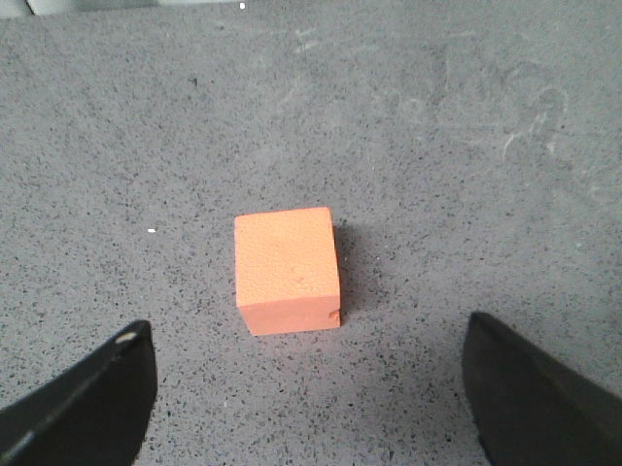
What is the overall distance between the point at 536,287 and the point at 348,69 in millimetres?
248

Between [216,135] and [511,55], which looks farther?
[511,55]

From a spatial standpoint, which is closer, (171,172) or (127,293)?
(127,293)

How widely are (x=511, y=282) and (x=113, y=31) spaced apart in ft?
1.425

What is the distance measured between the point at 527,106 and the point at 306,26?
220 mm

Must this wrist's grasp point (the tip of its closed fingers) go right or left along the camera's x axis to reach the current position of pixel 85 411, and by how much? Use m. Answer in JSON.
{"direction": "left", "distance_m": 0.040}

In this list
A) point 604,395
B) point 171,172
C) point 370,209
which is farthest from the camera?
point 171,172

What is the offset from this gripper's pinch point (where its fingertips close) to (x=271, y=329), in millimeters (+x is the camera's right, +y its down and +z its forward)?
(-27, 39, 199)

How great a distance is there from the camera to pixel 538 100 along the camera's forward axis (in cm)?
41.4

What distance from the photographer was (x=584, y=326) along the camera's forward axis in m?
0.318

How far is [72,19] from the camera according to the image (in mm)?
494

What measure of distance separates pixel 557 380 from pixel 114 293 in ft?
1.049

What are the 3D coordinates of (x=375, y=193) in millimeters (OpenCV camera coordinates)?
(53, -22, 376)

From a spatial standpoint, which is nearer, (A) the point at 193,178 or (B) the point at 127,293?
(B) the point at 127,293

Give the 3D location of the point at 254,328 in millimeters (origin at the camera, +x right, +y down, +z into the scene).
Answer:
(-35, 69, 309)

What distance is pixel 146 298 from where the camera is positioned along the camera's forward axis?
34.2cm

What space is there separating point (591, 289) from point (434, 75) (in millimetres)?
222

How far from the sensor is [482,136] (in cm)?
39.8

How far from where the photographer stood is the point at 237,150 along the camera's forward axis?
403 mm

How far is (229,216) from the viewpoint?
37.2 centimetres

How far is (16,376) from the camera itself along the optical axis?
31.9cm

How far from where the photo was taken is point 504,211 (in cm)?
36.3

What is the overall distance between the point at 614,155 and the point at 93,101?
0.444 meters

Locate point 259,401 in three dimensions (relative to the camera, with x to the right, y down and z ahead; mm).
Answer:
(-30, 114, 304)

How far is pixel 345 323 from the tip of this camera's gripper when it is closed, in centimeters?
21.4

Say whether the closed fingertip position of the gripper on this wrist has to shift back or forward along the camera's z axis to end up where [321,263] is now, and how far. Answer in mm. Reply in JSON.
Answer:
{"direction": "forward", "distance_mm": 164}

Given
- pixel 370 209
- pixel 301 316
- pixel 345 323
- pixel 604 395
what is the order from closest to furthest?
1. pixel 604 395
2. pixel 301 316
3. pixel 345 323
4. pixel 370 209
